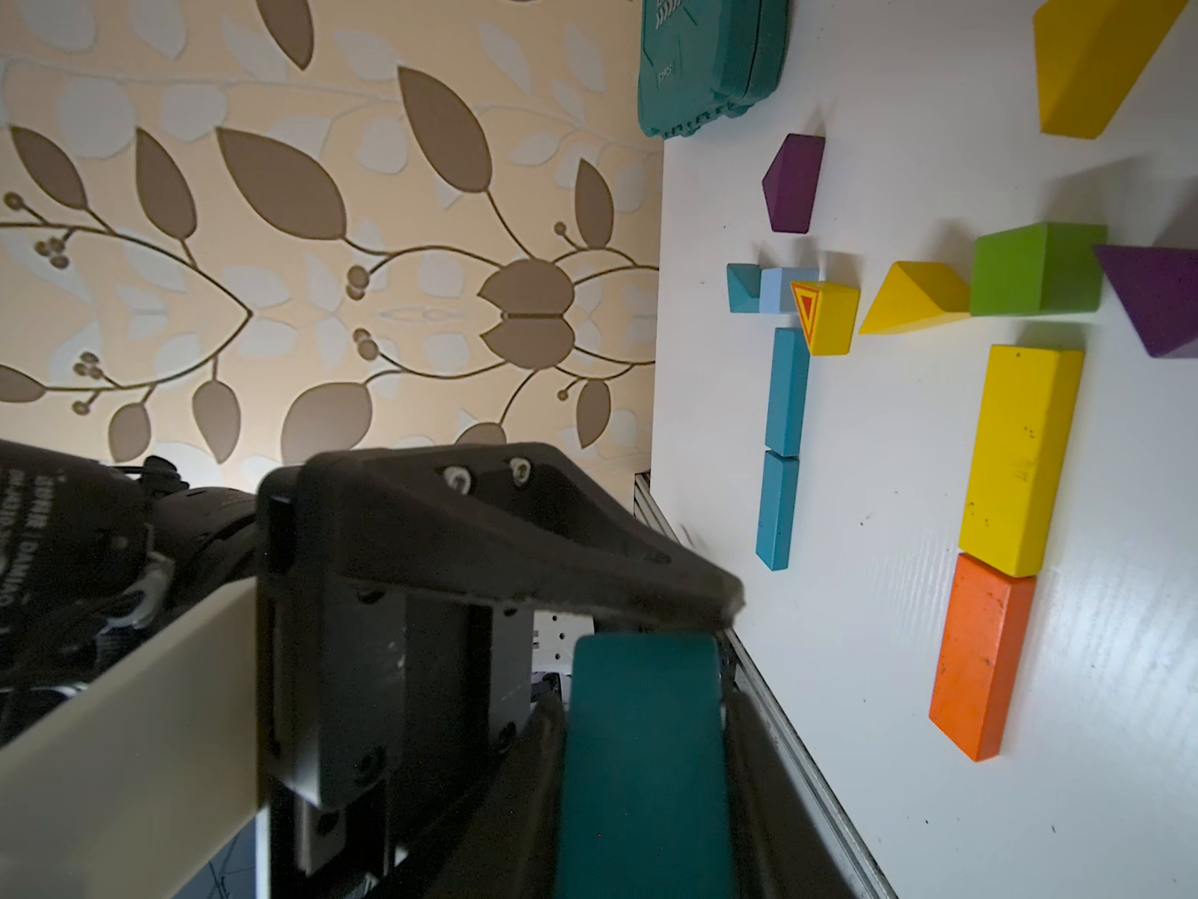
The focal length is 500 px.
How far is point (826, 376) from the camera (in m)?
0.341
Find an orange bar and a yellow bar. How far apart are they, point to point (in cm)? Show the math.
Orange bar: at (976, 654), depth: about 23.2 cm
Yellow bar: at (1020, 458), depth: about 20.7 cm
Gap in the image plane: about 8.5 cm
Depth gap = 23.2 - 20.7 = 2.5 cm
Total distance = sqrt(gap in the image plane^2 + depth gap^2) = sqrt(8.5^2 + 2.5^2) = 8.9 cm
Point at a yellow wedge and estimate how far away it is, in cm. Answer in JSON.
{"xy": [914, 300], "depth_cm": 23.5}
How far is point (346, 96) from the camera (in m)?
0.604
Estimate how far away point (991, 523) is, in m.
0.221
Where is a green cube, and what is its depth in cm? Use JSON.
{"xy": [1036, 267], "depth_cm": 18.2}
